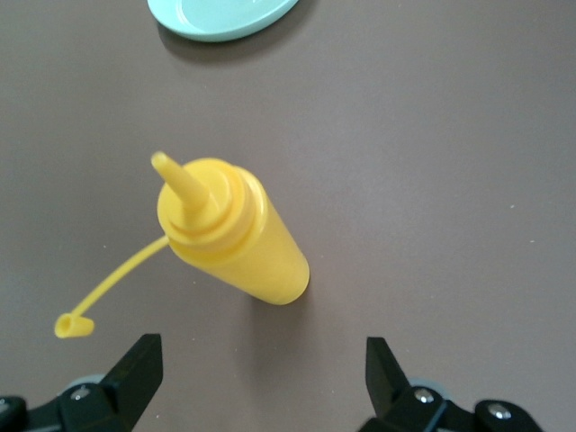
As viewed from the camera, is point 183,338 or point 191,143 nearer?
point 183,338

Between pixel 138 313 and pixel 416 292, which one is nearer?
pixel 416 292

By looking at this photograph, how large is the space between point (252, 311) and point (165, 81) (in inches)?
10.57

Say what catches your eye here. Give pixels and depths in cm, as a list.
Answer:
- yellow squeeze bottle [236,236]: 13.8 cm
- mint green plate [220,13]: 38.8 cm

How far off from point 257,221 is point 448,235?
0.569ft

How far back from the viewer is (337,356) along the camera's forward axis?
0.803 feet

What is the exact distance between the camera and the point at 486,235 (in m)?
0.251

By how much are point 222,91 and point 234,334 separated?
0.776ft

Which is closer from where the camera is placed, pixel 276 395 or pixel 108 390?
pixel 108 390

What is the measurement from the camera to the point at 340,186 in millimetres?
289

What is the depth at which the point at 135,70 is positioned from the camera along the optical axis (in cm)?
39.3

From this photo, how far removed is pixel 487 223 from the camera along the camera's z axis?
0.834 ft

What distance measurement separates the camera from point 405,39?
32.8cm

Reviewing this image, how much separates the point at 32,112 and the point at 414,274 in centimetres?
45.3

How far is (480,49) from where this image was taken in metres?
0.307

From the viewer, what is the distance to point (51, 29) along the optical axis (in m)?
0.456

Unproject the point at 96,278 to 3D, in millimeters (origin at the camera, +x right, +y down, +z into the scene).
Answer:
(-173, 55, 309)

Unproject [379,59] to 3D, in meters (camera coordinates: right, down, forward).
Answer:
(0.084, -0.148, 0.326)
